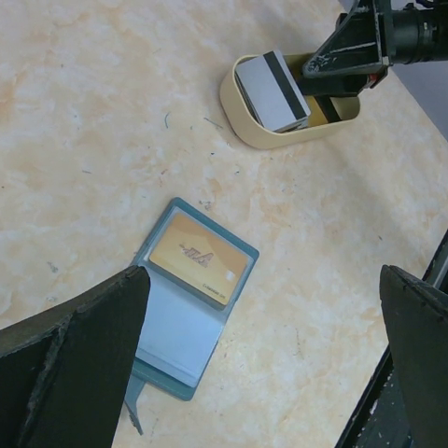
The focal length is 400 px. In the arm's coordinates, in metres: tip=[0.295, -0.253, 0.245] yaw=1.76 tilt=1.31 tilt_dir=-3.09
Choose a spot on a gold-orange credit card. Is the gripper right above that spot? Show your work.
Gold-orange credit card: pixel (193, 254)
Spot straight below the gripper: (137, 345)
Offset right in the picture ≈ 0.040 m
Offset up in the picture ≈ 0.084 m
Picture right, in the arm's axes = (cos(yaw), sin(yaw)) = (cos(1.76), sin(1.76)) = (-0.188, 0.982)
Picture up, in the arm's axes = (-sin(yaw), cos(yaw)) = (-0.982, -0.188)
Move = offset right · picture right + offset up · picture up = 0.040 · (-0.188, 0.982) + 0.084 · (-0.982, -0.188) = (-0.090, 0.023) m
New position = tip + move = (0.295, -0.253) + (-0.090, 0.023) = (0.205, -0.230) m
Distance to move = √((-0.090)² + 0.023²) = 0.093 m
Lined up (within 0.02 m)? 0.093 ≥ 0.02, so no
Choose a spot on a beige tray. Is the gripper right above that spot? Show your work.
Beige tray: pixel (262, 139)
Spot straight below the gripper: (137, 345)
Offset right in the picture ≈ 0.106 m
Offset up in the picture ≈ 0.227 m
Picture right, in the arm's axes = (cos(yaw), sin(yaw)) = (cos(1.76), sin(1.76)) = (-0.188, 0.982)
Picture up, in the arm's axes = (-sin(yaw), cos(yaw)) = (-0.982, -0.188)
Move = offset right · picture right + offset up · picture up = 0.106 · (-0.188, 0.982) + 0.227 · (-0.982, -0.188) = (-0.243, 0.061) m
New position = tip + move = (0.295, -0.253) + (-0.243, 0.061) = (0.052, -0.192) m
Distance to move = √((-0.243)² + 0.061²) = 0.251 m
Lined up (within 0.02 m)? 0.251 ≥ 0.02, so no
